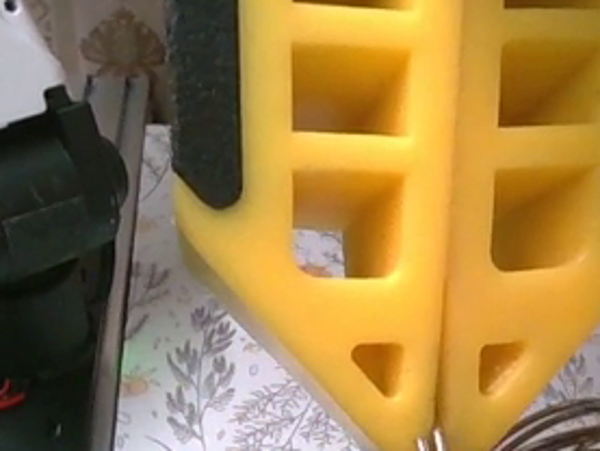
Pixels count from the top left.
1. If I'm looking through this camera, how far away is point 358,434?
It's about 8.6 cm away.
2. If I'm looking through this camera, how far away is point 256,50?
It's about 7.4 cm away.
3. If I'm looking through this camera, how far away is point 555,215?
It's about 8.5 cm away.
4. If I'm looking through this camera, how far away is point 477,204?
It's about 7.9 cm away.
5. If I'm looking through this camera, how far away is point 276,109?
It's about 7.5 cm away.
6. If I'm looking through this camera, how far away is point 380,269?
It's about 8.4 cm away.
